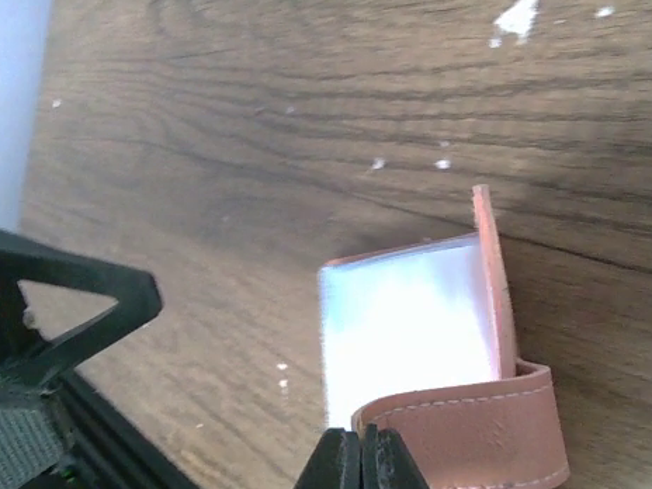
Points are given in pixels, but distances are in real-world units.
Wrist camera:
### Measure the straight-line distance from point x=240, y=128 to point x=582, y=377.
Best guess: 21.9 centimetres.

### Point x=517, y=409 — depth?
It's 11.2 centimetres away.

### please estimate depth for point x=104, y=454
Close to 39.7 centimetres.

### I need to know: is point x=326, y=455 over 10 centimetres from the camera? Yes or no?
no

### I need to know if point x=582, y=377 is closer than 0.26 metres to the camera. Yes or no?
yes

